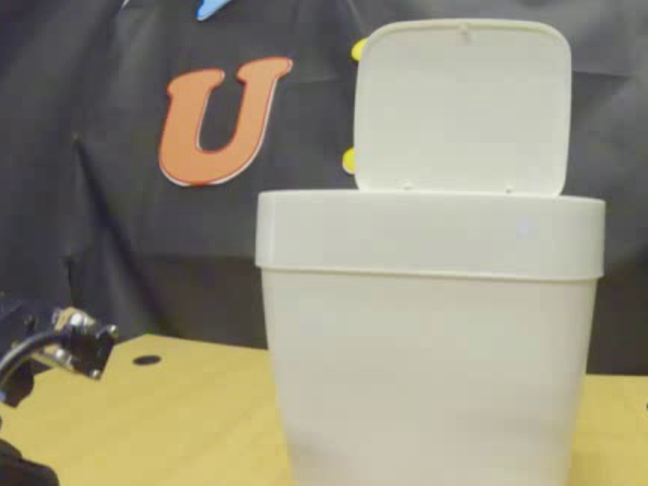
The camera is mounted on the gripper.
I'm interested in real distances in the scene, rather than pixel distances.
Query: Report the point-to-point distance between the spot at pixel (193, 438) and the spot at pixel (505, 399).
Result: 42.9 cm
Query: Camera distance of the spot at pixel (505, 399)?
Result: 23.2 cm
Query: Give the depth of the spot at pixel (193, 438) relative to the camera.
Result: 52.7 cm
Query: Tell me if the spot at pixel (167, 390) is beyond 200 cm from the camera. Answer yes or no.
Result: no
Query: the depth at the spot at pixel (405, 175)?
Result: 43.2 cm
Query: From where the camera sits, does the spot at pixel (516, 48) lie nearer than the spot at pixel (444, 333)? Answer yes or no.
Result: no
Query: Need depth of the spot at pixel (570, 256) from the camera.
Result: 21.5 cm
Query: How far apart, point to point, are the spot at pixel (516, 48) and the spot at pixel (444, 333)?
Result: 30.2 cm
